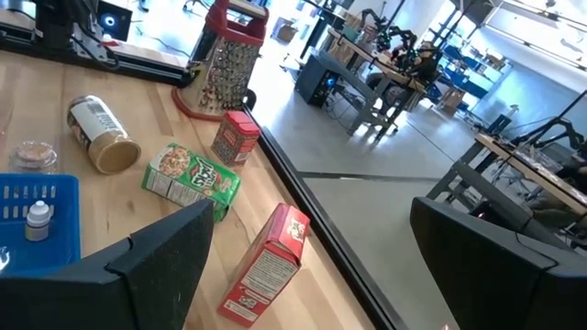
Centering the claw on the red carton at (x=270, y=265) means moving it 3.2 cm to the left and 13.7 cm down.
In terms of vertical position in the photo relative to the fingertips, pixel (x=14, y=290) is further down.
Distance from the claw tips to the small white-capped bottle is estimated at 31.1 cm.
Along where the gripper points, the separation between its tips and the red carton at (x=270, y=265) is 13.7 cm.
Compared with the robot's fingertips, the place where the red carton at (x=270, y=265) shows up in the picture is lower.
